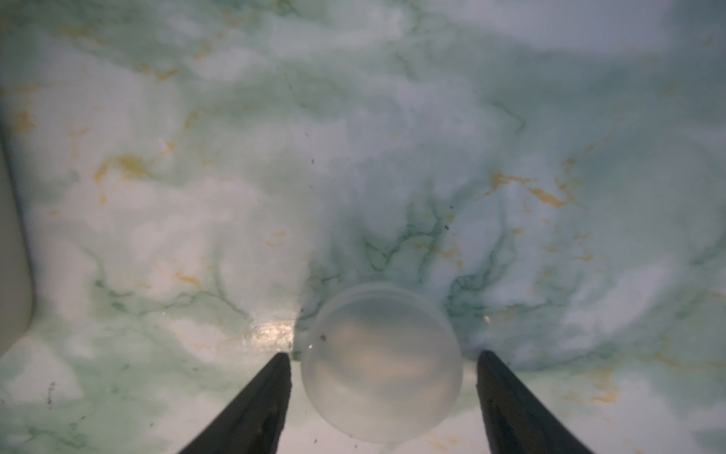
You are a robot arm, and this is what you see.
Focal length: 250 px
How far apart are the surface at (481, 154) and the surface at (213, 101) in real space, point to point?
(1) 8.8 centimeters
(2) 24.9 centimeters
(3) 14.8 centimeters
1
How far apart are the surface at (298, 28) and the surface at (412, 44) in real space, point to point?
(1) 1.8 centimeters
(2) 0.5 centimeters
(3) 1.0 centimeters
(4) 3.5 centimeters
4
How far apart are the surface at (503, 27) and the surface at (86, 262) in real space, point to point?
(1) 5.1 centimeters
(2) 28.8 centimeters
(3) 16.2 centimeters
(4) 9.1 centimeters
3
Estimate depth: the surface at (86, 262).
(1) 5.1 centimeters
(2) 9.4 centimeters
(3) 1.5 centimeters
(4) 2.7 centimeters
2
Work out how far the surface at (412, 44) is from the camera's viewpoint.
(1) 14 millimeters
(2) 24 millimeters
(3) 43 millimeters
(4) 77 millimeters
4
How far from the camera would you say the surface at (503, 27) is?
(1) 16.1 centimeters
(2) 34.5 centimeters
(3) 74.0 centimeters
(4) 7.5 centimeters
4
